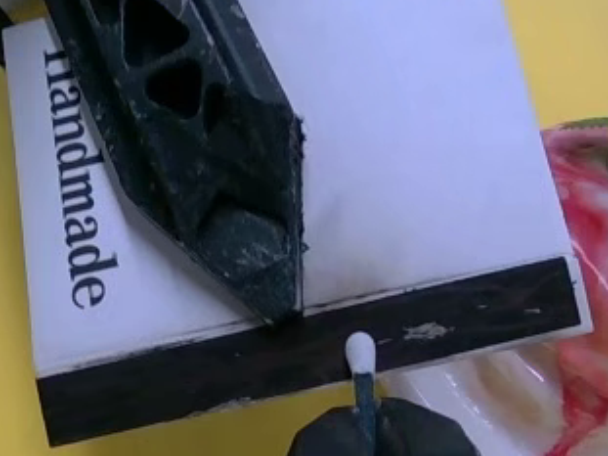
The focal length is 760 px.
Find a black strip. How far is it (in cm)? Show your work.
Position in the image: (180, 380)
Edges: (43, 413), (572, 292)
Size in the image = √((572 - 43)² + (413 - 292)²) = 543 px
Actual size ≈ 8.2 cm
Depth = focal length × actual size / size in the image = 760 × 8.2 / 543 = 11.5 cm
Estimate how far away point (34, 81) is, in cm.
13.1
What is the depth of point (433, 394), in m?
0.209
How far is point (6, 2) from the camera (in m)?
0.136
